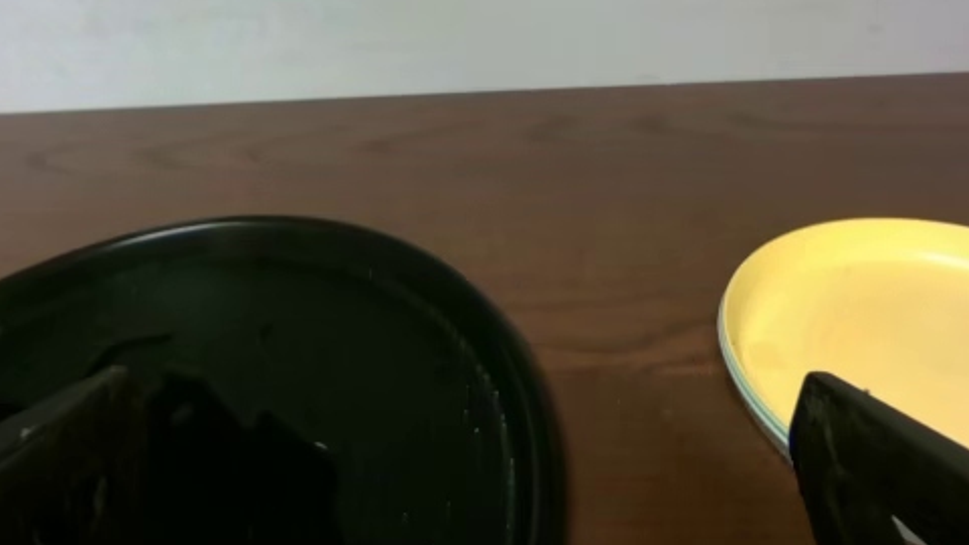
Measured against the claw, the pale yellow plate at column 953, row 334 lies right.
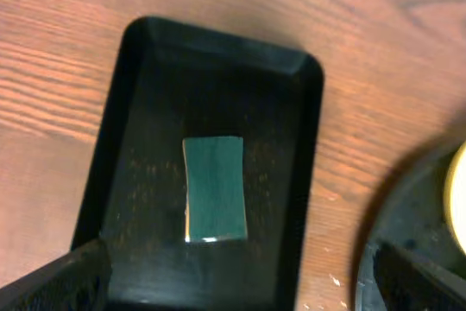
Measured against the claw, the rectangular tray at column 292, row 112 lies right.
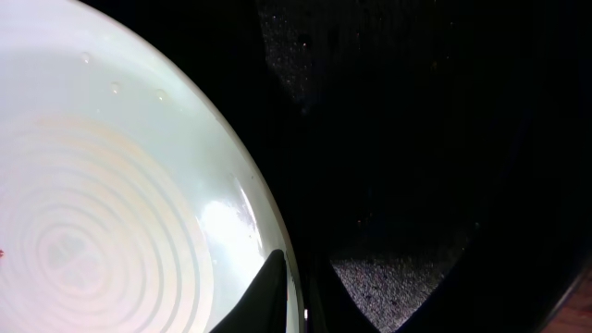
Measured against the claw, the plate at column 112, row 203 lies left.
